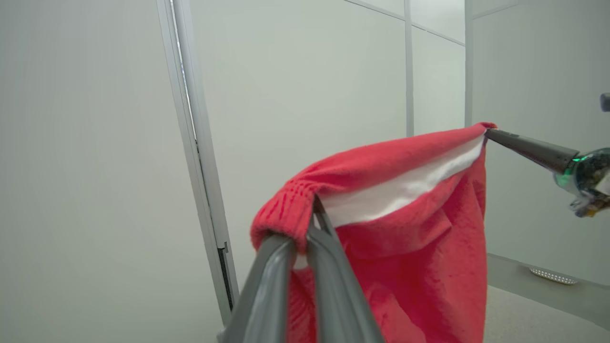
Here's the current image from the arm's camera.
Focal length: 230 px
Input: Which is the far one, the spot at (290, 40) or the vertical post at (190, 143)? Tell me briefly.
Output: The spot at (290, 40) is the more distant one.
Input: Less than 700mm from the camera: is that where the spot at (331, 74) is?
Output: no
Input: What is the depth value of the spot at (122, 190)? Tell me briefly.
Output: Somewhere near 499mm.
Input: If I'm looking through this camera, how far away is the spot at (540, 123)? Tell me briefly.
Output: I'd estimate 885mm.
Input: Which is nearer to the camera, would you say: the spot at (96, 46) or the spot at (206, 255)? Tell me briefly.
Output: It looks like the spot at (96, 46) is nearer.
Input: I'd like to know the distance between the spot at (290, 40) and the vertical post at (190, 143). Tell me briefly.
Output: Estimated: 455mm.
Input: Tell me how far into the scene the spot at (74, 250) sits, measured from the camera. Tell me briefly.
Output: 452mm.
